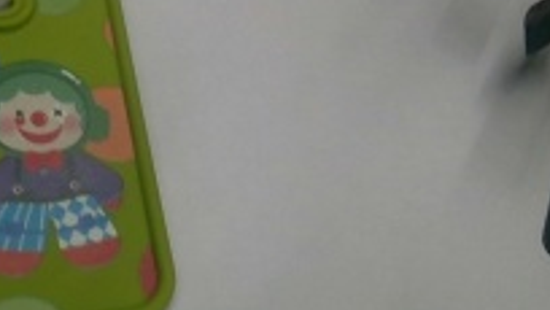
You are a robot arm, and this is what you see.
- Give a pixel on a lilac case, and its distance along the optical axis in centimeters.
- not in view
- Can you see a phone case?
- yep
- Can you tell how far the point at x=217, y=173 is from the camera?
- 22.4 cm
